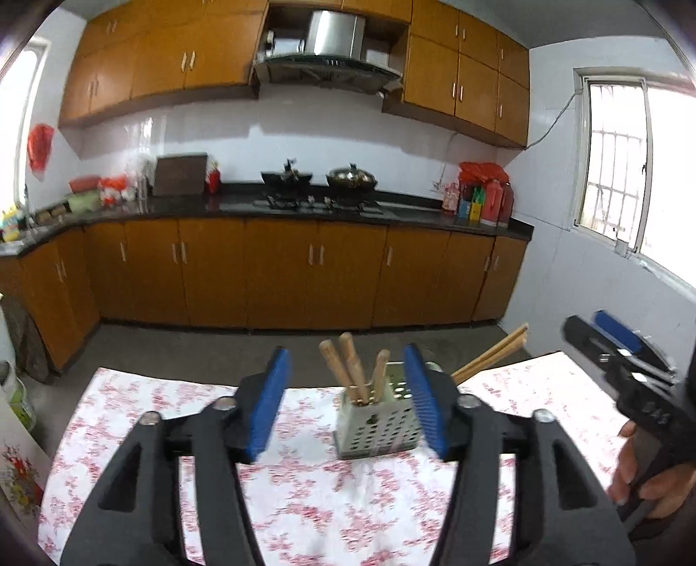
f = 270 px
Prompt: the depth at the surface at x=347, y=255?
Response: Approx. 146.3 cm

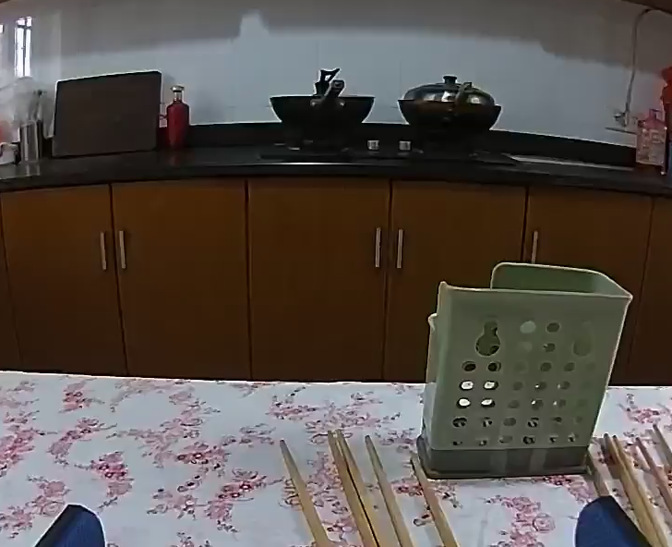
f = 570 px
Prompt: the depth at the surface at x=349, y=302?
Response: Approx. 158.0 cm

